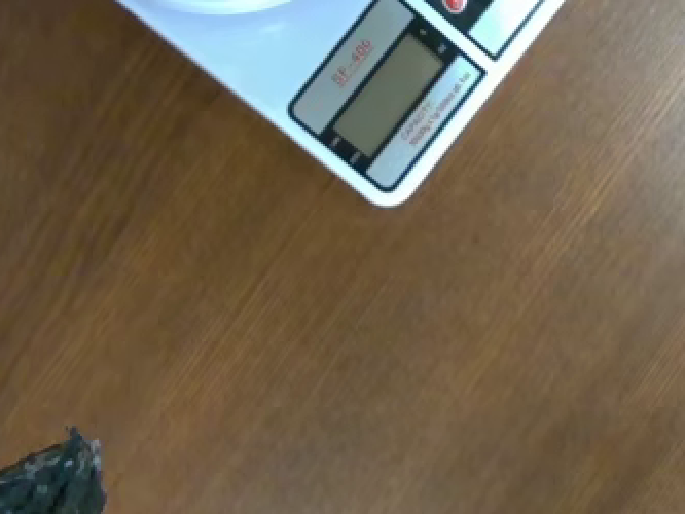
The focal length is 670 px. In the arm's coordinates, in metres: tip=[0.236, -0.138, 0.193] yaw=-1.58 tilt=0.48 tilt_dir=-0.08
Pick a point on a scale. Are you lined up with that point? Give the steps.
Scale: at (361, 5)
Going straight down, the gripper lands at: (403, 338)
Error right in the picture: about -0.019 m
Error up in the picture: about 0.140 m
Picture right, in the arm's axes = (cos(yaw), sin(yaw)) = (cos(-1.58), sin(-1.58)) = (-0.009, -1.000)
Picture up, in the arm's axes = (-sin(yaw), cos(yaw)) = (1.000, -0.009)
Move = error right * picture right + error up * picture up = -0.019 * (-0.009, -1.000) + 0.140 * (1.000, -0.009) = (0.140, 0.018) m
Target = tip + move = (0.236, -0.138) + (0.140, 0.018) = (0.376, -0.120) m
Distance to move = sqrt(0.140^2 + 0.018^2) = 0.141 m
Lined up (within 0.02 m)? 0.141 >= 0.02, so no
